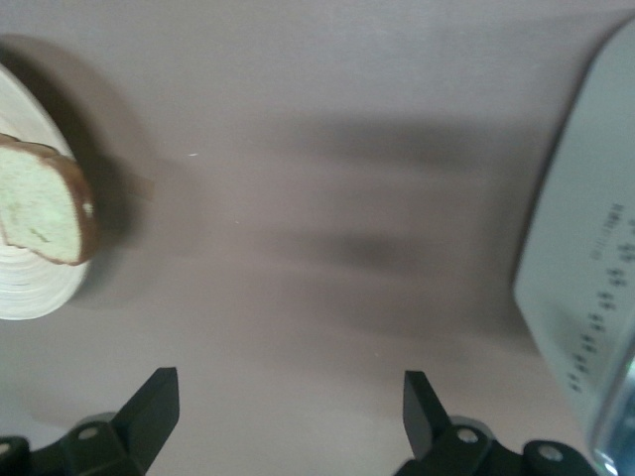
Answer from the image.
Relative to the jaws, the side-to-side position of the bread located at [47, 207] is 9.8 inches to the left.
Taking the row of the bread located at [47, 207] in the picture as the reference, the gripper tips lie below it.
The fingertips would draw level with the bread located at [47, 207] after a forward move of 8.3 inches.
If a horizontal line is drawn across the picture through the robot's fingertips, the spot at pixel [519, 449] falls below it.
